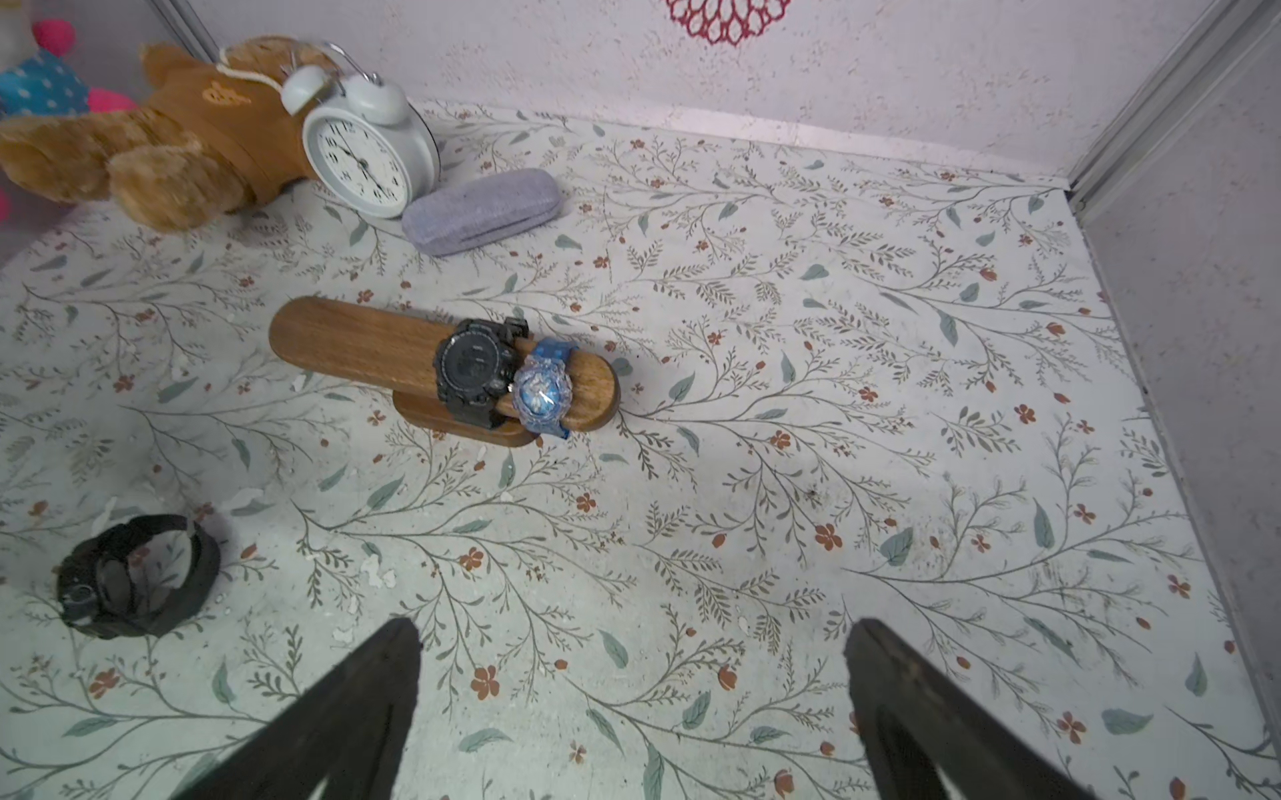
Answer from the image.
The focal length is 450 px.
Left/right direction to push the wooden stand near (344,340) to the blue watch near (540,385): right.
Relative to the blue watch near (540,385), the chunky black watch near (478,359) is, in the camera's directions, 4 cm to the left, 2 cm up and 1 cm forward.
